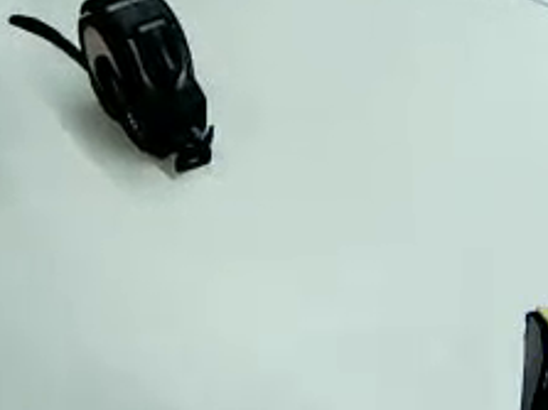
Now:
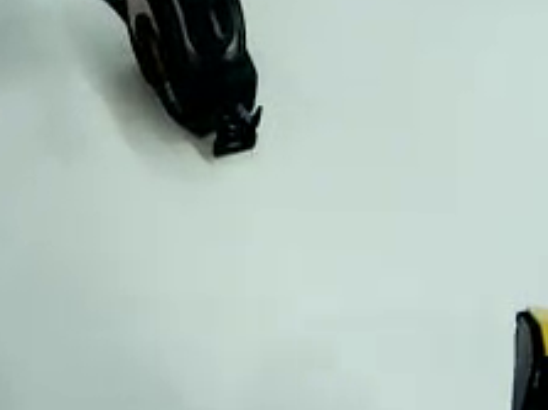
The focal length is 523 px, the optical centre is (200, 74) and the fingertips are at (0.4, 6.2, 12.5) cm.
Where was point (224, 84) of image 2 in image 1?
[179, 110]
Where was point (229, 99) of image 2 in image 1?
[184, 122]
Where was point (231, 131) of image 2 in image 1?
[189, 150]
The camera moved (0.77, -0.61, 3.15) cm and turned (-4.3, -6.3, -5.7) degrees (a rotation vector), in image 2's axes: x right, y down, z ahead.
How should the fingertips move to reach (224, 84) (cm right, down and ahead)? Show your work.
Same point in image 1: (179, 110)
Lens distortion: small
Corrected for the turn = (179, 110) rotated by (4.3, 6.3, 5.7) degrees = (235, 71)
Parallax in y = 71 - 84 = -13 px
Pixels from centre = 71 - 74 = -3 px
Depth = (focal length * move down - pixels from centre * move ahead) / parallax = (523 * (-0.61) - (-3) * 3.15) / (-13) = (-319.03 - (-9.45)) / (-13) = -309.58 / (-13) = 23.8 cm
Right of the camera = (x - centre x) * depth / focal length = (224 - 200) * 23.8 / 523 = 1.1 cm
Down from the camera = (y - centre y) * depth / focal length = (84 - 74) * 23.8 / 523 = 0.5 cm
Offset = (right, down, depth) - fingertips = (1.1, 0.5, 23.8) - (0.4, 6.2, 12.5) = (0.7, -5.7, 11.3) cm
Would the fingertips close on that exact spot? no
